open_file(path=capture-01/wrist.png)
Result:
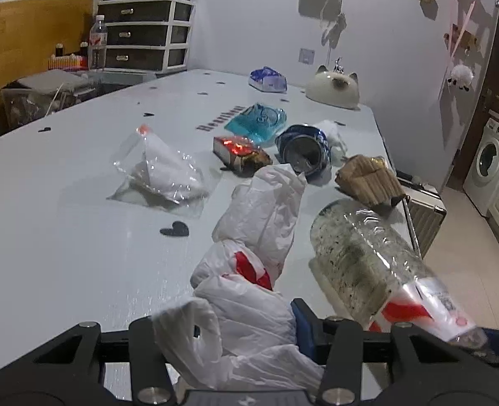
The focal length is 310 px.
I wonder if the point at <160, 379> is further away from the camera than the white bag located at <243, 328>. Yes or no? No.
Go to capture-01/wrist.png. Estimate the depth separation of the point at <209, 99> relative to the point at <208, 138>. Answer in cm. 23.8 cm.
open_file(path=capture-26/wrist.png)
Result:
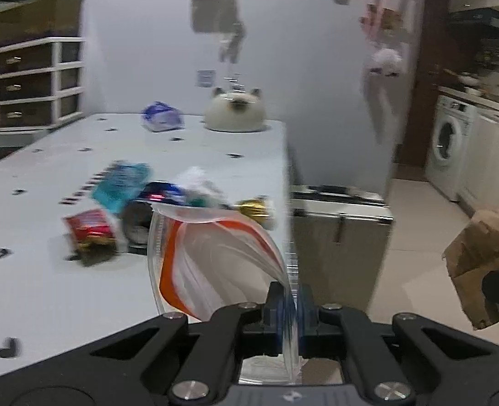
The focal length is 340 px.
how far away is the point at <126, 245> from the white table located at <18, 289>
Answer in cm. 14.8 cm.
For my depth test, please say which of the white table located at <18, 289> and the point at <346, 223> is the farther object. The point at <346, 223>.
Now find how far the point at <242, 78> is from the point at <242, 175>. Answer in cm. 55.7 cm.
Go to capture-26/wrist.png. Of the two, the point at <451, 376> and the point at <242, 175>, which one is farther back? The point at <242, 175>.
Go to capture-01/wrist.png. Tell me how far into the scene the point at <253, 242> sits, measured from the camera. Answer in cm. 14.8 cm.
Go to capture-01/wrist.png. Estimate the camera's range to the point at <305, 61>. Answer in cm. 107.9 cm.
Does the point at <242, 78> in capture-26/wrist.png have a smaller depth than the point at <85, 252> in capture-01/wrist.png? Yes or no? No.
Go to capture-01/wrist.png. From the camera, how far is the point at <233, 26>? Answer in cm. 108.7 cm.
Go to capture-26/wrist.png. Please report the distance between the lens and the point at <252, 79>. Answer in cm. 106.8 cm.
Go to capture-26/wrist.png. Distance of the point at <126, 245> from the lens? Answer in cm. 40.2 cm.
